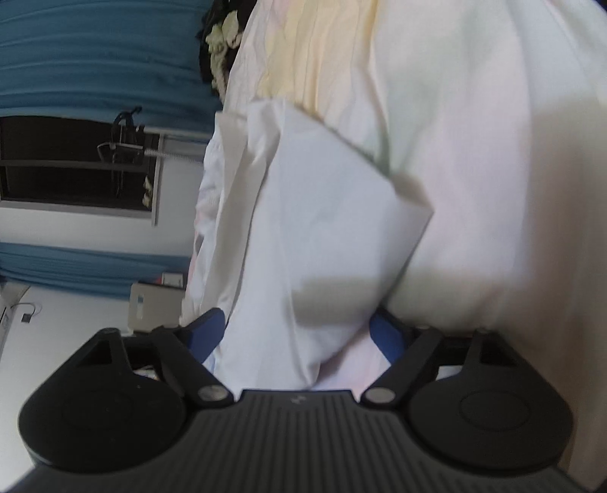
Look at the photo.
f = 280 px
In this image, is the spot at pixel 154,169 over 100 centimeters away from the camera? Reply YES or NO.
YES

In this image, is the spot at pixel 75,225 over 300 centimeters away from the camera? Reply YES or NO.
NO

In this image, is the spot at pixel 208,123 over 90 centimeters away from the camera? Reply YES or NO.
YES

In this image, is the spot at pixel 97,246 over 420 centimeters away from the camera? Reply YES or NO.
NO

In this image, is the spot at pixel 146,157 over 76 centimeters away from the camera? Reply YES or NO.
YES

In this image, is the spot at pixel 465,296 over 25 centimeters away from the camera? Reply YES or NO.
NO

